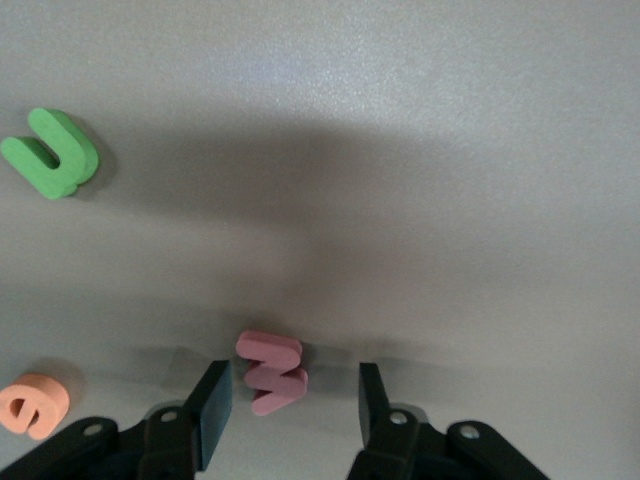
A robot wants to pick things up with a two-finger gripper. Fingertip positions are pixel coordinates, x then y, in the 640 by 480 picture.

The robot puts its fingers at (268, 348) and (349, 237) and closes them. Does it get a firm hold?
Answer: No

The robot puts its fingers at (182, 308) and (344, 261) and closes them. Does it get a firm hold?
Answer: No

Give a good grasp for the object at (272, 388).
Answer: [[221, 374], [332, 360]]

